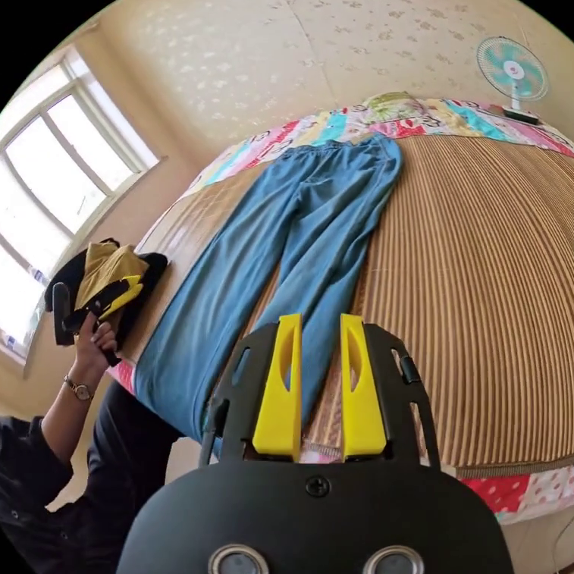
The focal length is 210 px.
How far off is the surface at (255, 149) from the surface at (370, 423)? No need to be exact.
Approximately 1225 mm.

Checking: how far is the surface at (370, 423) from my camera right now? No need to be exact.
Estimated at 56 mm.

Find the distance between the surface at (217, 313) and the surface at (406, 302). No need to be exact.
Roughly 270 mm in a straight line.

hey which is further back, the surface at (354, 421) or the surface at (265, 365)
The surface at (265, 365) is further.

